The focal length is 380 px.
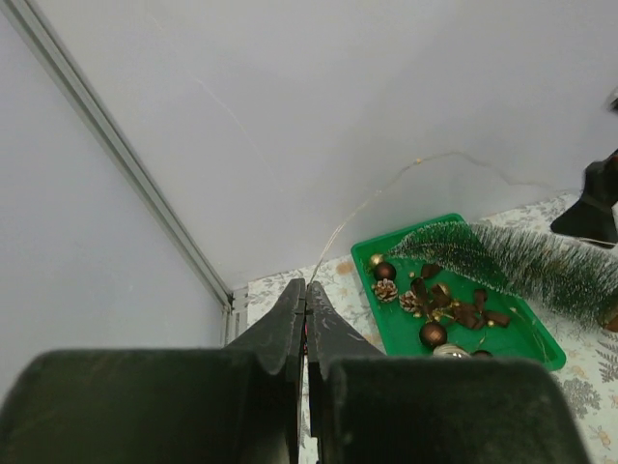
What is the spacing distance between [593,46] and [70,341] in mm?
907

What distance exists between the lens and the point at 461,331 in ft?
2.225

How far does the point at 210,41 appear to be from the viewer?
1.842ft

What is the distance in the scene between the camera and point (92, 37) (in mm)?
541

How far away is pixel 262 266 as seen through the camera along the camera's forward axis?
0.895 meters

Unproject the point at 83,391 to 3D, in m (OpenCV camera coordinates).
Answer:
(-0.019, 0.013, 0.031)

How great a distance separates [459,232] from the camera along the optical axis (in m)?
0.733

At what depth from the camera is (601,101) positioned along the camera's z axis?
2.288 feet

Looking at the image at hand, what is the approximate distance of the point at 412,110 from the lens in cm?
67.0

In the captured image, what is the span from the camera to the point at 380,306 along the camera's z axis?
2.493 ft

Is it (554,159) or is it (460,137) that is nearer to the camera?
(460,137)

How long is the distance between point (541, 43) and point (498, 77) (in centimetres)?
7.8

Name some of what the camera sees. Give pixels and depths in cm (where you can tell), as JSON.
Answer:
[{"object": "thin wire", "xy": [386, 188]}, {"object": "tree", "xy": [541, 266], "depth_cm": 64.7}]

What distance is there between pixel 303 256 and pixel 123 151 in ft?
1.434

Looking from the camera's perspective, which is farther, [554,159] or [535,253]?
[554,159]

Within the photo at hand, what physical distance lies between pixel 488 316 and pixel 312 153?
0.436 meters

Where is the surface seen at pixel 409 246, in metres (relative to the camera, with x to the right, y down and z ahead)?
(0.200, 0.021, 0.758)
